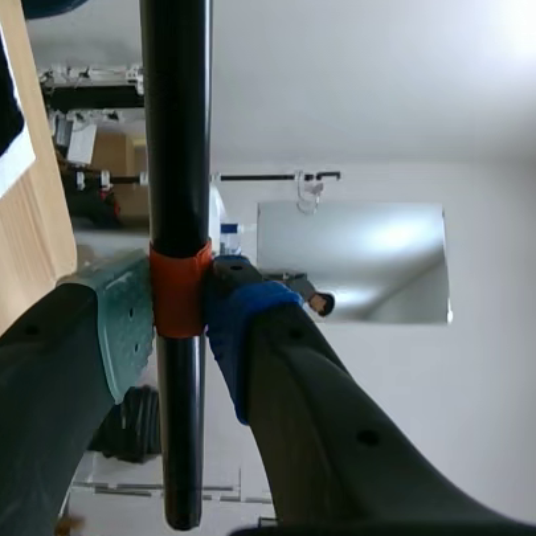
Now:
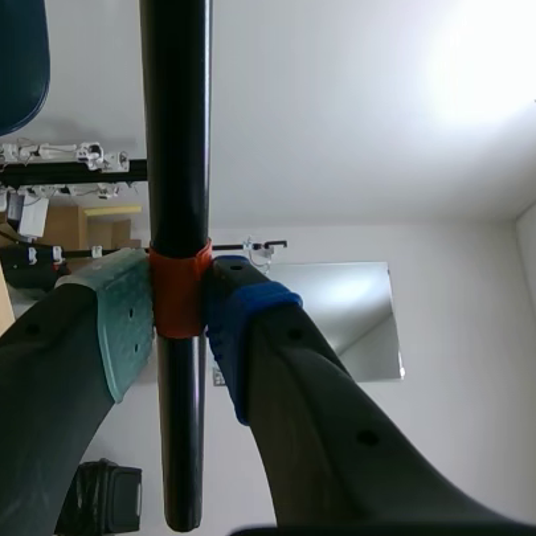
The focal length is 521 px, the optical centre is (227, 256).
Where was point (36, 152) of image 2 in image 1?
[85, 74]
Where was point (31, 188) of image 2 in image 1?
[79, 113]
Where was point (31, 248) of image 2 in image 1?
[79, 173]
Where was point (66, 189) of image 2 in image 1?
[115, 115]
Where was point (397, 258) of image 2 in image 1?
[453, 200]
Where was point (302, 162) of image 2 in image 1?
[360, 91]
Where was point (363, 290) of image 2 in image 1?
[414, 233]
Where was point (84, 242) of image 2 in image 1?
[131, 169]
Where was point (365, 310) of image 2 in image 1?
[416, 254]
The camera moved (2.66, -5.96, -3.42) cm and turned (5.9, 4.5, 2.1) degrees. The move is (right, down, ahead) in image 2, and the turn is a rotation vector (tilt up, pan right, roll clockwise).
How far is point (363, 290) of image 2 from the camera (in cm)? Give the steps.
Match in image 1: (414, 233)
Lens distortion: small
With the camera's turn undone = (414, 233) rotated by (-5.9, -4.5, -2.1) degrees = (369, 281)
Disparity in y = 281 - 290 = -9 px, too small to triangulate
Depth ≈ 263.6 cm
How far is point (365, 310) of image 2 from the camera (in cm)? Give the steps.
Match in image 1: (416, 254)
Lens distortion: small
With the camera's turn undone = (416, 254) rotated by (-5.9, -4.5, -2.1) degrees = (372, 301)
Disparity in y = 301 - 310 = -9 px, too small to triangulate
Depth ≈ 260.2 cm
